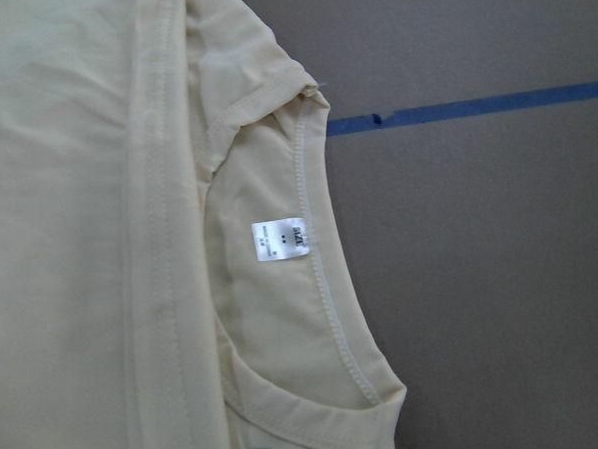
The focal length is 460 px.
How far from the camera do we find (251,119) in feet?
0.807

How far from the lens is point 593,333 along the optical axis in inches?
7.98

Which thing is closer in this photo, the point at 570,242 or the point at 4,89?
the point at 570,242

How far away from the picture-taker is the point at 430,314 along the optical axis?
0.694ft

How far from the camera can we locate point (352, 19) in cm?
28.2

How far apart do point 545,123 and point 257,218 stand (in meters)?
0.159

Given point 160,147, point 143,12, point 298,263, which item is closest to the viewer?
point 298,263

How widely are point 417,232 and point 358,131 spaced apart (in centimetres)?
6.5

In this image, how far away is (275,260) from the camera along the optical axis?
22.0 cm

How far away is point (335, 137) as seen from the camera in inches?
9.86

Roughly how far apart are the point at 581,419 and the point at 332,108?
0.187 meters

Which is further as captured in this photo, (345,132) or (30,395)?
(345,132)

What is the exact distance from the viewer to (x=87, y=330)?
21.0 centimetres

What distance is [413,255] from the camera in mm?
223

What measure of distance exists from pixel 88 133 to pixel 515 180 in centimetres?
22.6

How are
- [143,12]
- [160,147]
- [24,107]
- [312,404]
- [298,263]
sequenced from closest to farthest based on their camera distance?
1. [312,404]
2. [298,263]
3. [160,147]
4. [24,107]
5. [143,12]

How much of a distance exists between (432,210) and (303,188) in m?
0.065

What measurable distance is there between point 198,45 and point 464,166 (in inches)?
6.80

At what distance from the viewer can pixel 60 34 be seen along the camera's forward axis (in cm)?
28.9

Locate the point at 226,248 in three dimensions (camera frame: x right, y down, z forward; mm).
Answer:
(-36, 12, 225)

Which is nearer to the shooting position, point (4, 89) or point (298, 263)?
point (298, 263)

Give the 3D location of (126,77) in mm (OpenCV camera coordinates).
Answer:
(-100, -85, 267)

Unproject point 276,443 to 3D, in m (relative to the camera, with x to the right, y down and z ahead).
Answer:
(-0.010, 0.091, 0.191)
